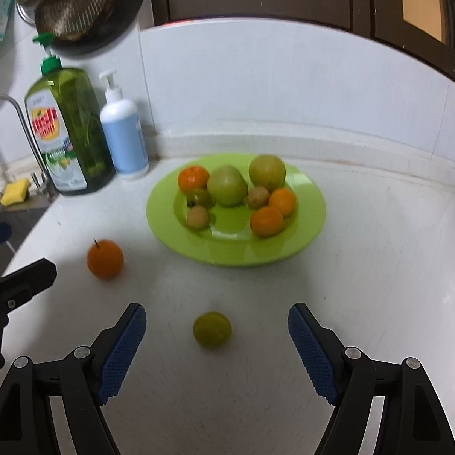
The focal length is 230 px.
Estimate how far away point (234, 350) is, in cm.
17.2
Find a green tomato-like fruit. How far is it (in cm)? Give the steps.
Position in the image: (227, 187)
Endpoints: (217, 168), (236, 204)
Apparent span = sqrt((236 - 217)^2 + (204 - 168)^2) = 41 px
Real span ≈ 5.0 cm
Depth = focal length * real span / apparent span = 230 * 5.0 / 41 = 28.0 cm
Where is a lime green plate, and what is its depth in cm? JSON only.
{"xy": [227, 243], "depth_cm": 24.1}
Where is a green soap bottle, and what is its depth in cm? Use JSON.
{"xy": [62, 107], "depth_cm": 23.3}
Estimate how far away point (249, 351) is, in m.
0.17
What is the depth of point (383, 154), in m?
0.34
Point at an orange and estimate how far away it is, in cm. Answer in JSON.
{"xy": [104, 256], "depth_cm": 20.8}
